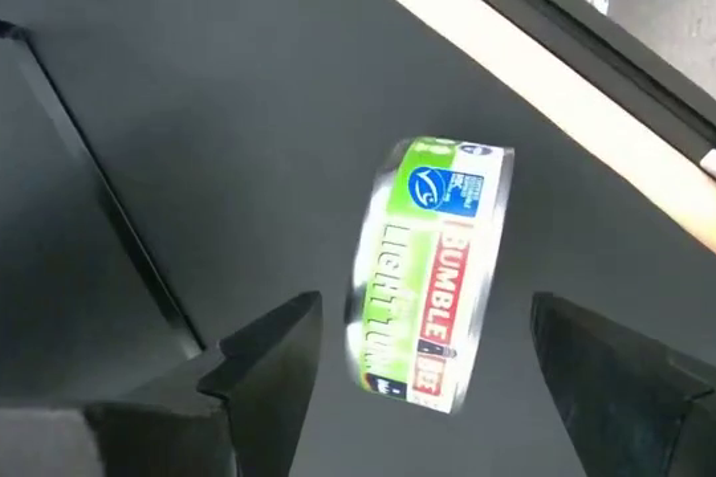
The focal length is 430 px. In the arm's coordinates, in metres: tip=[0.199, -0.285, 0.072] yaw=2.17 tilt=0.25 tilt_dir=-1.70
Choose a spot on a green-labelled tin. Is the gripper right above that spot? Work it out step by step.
Green-labelled tin: at (430, 270)
Where the gripper would land: (426, 317)
Gap right in the image ≈ 0.001 m
Gap up in the image ≈ 0.012 m
Image right, in the arm's axes = (cos(yaw), sin(yaw)) = (cos(2.17), sin(2.17)) = (-0.564, 0.826)
Image up, in the arm's axes = (-sin(yaw), cos(yaw)) = (-0.826, -0.564)
Move = gap right · image right + gap up · image up = 0.001 · (-0.564, 0.826) + 0.012 · (-0.826, -0.564) = (-0.010, -0.006) m
Goal = tip + move = (0.199, -0.285) + (-0.010, -0.006) = (0.189, -0.291) m
Length of the move = √((-0.010)² + (-0.006)²) = 0.012 m
Lined up (within 0.02 m)? 0.012 < 0.02, so yes
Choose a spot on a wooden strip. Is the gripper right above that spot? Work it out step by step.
Wooden strip: at (649, 146)
Where the gripper would land: (426, 317)
Gap right in the image ≈ 0.076 m
Gap up in the image ≈ 0.045 m
Image right, in the arm's axes = (cos(yaw), sin(yaw)) = (cos(2.17), sin(2.17)) = (-0.564, 0.826)
Image up, in the arm's axes = (-sin(yaw), cos(yaw)) = (-0.826, -0.564)
Move = gap right · image right + gap up · image up = 0.076 · (-0.564, 0.826) + 0.045 · (-0.826, -0.564) = (-0.080, 0.037) m
Goal = tip + move = (0.199, -0.285) + (-0.080, 0.037) = (0.119, -0.248) m
Length of the move = √((-0.080)² + 0.037²) = 0.088 m
Lined up (within 0.02 m)? 0.088 ≥ 0.02, so no
